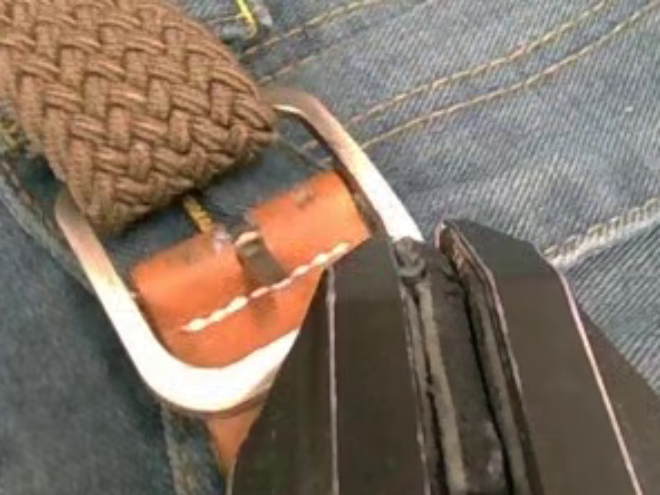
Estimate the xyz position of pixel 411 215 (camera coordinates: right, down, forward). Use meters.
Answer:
(0.012, -0.005, 0.128)

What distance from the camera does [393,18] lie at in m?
0.15

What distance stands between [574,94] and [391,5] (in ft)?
0.12

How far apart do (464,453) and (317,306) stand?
1.8cm

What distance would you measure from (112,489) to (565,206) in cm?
7.4

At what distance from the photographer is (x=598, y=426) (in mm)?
62

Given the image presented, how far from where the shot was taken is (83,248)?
11.6 cm

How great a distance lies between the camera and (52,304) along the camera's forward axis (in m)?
0.12

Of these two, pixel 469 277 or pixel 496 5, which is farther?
pixel 496 5

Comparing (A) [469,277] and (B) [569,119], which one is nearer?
(A) [469,277]

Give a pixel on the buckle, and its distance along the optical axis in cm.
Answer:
(217,277), 11.1 cm

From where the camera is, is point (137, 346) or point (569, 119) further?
point (569, 119)

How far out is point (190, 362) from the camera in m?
0.11

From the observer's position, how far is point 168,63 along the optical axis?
0.12m

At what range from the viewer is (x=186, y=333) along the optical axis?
0.11 metres

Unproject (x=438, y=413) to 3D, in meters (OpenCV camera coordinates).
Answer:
(0.008, 0.012, 0.065)

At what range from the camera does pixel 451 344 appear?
7.2 cm

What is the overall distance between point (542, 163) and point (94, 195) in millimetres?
66
